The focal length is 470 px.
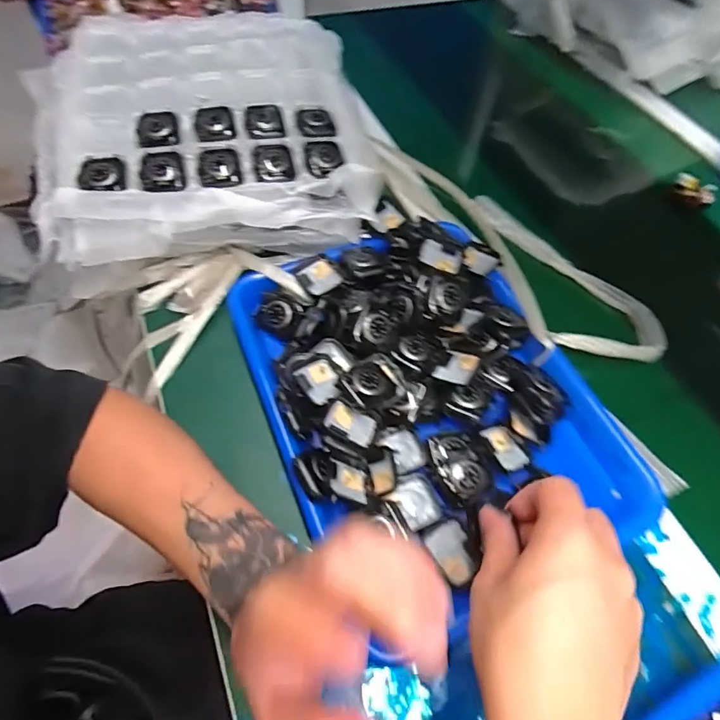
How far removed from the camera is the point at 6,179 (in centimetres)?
132.9

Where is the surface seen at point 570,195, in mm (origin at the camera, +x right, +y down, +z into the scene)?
(414, -323, 903)

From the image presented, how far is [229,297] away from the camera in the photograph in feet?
1.42

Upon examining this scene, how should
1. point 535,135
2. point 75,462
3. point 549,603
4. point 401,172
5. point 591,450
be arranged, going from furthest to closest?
1. point 535,135
2. point 401,172
3. point 591,450
4. point 75,462
5. point 549,603

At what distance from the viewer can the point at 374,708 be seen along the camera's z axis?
0.30 meters

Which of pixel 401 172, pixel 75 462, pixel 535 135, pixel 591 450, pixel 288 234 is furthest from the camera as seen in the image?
pixel 535 135

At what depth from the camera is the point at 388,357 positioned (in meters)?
0.39

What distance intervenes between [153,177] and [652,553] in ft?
1.67

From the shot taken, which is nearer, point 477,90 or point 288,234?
point 288,234

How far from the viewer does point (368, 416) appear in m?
0.36

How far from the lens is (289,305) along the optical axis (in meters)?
0.43

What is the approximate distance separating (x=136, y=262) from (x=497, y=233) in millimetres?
380

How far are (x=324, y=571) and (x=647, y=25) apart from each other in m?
0.82

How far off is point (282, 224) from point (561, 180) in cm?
68.7

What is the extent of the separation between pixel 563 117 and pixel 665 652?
788 mm

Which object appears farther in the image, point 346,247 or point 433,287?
point 346,247

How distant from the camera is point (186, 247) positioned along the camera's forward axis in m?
0.43

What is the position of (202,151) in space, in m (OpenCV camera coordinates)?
(-0.145, -0.193, 0.431)

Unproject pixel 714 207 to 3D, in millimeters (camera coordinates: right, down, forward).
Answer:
(430, -185, 554)

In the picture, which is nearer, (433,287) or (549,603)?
(549,603)

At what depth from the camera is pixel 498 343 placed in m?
0.40

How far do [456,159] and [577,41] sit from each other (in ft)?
1.15

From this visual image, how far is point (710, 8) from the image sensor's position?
1.993ft
